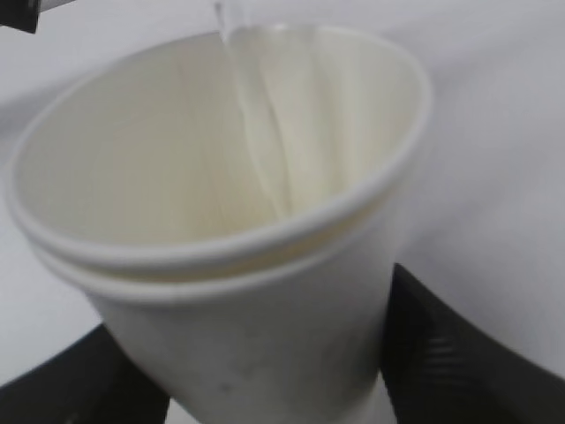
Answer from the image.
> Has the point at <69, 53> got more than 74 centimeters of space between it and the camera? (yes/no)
no
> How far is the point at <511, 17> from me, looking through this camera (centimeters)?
31.7 centimeters
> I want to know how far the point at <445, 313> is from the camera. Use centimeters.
9.0 centimeters
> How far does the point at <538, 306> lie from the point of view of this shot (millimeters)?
161 millimeters
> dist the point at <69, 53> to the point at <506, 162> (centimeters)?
42.0 centimeters
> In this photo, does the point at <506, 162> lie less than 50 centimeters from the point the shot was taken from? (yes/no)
yes
